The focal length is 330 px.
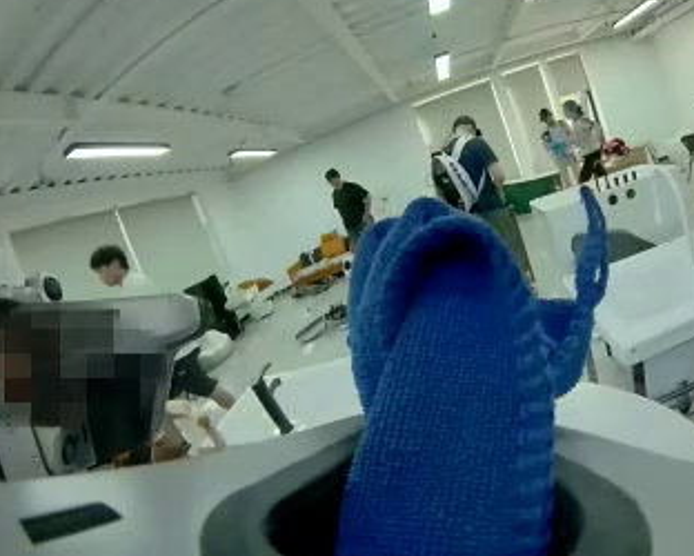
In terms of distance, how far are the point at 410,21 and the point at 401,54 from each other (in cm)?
87.8

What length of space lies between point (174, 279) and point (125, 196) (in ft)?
4.80

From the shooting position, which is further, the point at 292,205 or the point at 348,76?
the point at 292,205

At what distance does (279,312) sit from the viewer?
5556mm

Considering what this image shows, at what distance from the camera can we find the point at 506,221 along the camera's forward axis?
221.8 centimetres

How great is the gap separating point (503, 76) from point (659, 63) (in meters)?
2.73

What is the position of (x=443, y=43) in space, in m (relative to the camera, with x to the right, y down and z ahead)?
(1.143, -3.114, 3.688)

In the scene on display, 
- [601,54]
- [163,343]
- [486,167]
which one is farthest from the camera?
[601,54]

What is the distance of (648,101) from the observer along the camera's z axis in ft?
11.44

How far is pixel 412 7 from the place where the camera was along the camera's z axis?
263.1 centimetres

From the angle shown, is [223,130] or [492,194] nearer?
[492,194]

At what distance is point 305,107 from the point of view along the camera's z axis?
4722 millimetres

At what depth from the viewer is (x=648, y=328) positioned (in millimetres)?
563

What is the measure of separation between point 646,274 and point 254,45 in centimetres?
328.5

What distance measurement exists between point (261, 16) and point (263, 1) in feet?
0.66

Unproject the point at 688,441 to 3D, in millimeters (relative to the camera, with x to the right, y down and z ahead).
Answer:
(323, 179, 210)

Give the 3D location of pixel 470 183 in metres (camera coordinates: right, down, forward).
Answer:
(0.841, -0.660, 2.157)

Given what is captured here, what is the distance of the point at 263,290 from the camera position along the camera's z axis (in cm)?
598.3

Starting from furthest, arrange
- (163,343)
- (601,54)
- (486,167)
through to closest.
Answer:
(601,54) → (486,167) → (163,343)

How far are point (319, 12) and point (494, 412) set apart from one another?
295.0 centimetres

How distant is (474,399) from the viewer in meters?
0.07

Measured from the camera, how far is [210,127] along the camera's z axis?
410.9 centimetres

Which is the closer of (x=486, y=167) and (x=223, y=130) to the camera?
(x=486, y=167)
